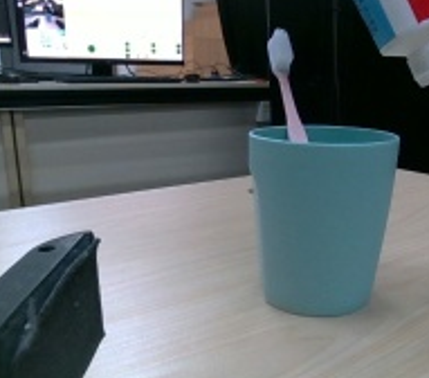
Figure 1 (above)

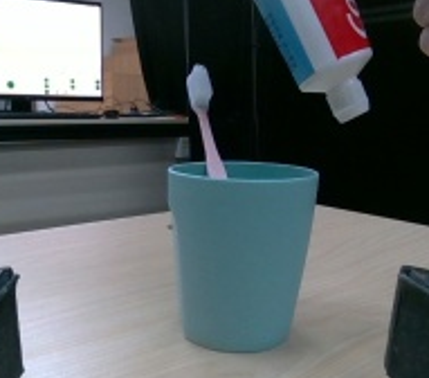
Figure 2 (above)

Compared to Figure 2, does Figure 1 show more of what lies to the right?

no

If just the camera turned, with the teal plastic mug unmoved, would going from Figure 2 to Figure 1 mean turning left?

yes

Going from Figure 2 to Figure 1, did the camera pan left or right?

left

